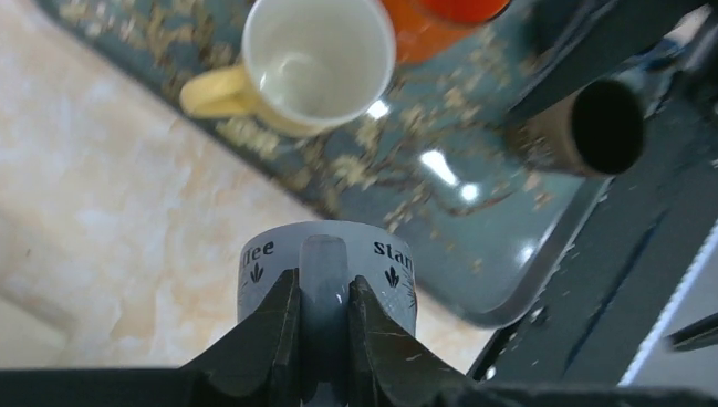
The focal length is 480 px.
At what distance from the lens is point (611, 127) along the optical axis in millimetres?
357

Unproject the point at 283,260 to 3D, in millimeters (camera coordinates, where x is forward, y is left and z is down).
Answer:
(156, 25, 19)

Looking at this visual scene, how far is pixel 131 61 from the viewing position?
1.057ft

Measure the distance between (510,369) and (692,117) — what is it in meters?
0.291

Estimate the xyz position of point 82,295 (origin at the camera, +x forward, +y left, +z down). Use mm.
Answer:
(314, 192, 64)

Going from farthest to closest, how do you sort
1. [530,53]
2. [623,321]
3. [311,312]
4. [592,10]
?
[623,321] → [530,53] → [592,10] → [311,312]

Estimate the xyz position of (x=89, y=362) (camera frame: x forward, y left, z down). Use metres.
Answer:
(0.312, 0.187, 0.110)

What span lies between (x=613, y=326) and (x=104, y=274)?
426mm

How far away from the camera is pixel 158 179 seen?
33.0 cm

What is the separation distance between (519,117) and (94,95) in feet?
0.915

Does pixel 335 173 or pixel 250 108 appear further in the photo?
pixel 335 173

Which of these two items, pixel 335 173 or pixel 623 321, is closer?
pixel 335 173

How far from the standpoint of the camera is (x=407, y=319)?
0.162m

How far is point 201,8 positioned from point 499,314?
1.081 feet

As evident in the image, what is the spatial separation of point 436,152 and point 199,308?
217 mm

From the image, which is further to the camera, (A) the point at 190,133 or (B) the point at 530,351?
(B) the point at 530,351

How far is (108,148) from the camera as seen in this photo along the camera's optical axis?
0.321m

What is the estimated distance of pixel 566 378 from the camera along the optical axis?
16.63 inches

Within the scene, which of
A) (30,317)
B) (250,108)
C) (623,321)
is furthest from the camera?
(623,321)

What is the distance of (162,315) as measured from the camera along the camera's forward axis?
0.329m

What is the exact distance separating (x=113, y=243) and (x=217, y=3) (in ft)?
0.607

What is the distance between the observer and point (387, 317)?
105 mm

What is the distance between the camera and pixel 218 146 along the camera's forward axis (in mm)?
343
